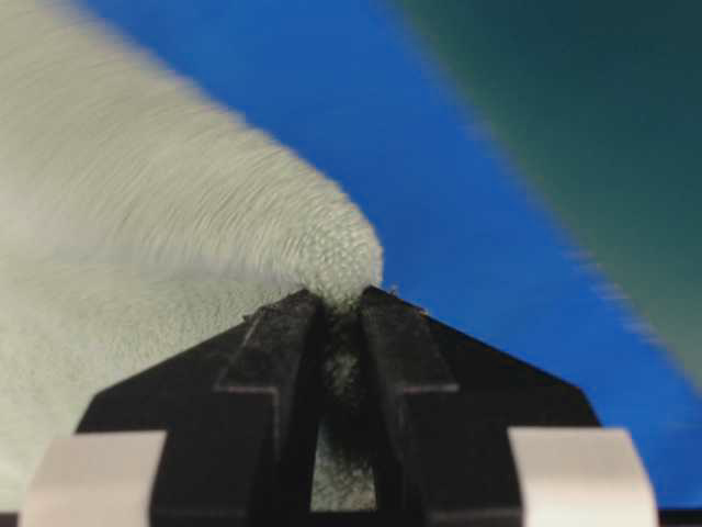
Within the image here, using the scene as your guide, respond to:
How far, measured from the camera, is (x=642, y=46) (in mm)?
411

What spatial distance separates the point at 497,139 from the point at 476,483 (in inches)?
17.27

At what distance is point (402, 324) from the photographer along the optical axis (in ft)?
0.398

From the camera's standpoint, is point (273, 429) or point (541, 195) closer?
point (273, 429)

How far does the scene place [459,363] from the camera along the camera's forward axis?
10.1 centimetres

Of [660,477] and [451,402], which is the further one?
[660,477]

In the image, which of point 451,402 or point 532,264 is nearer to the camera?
point 451,402

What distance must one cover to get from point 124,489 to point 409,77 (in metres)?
0.471

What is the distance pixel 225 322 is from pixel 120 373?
0.043m

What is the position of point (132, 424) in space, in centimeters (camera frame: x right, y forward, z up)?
(-2.4, 8.1, -1.7)

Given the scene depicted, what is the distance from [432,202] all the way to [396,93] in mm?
86

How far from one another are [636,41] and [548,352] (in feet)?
0.647

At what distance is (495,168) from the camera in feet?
1.633

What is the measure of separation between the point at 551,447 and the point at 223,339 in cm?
5.5

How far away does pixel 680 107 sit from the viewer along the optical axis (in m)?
0.395

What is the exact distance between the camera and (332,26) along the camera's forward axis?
0.512 metres

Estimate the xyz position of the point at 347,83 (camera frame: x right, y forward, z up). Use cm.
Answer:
(0.0, 50.2, 13.3)

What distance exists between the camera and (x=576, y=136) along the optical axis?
442 millimetres

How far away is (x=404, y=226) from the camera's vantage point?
0.473m

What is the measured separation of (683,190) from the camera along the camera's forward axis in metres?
0.396

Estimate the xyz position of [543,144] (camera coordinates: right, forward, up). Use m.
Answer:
(0.128, 0.463, 0.084)
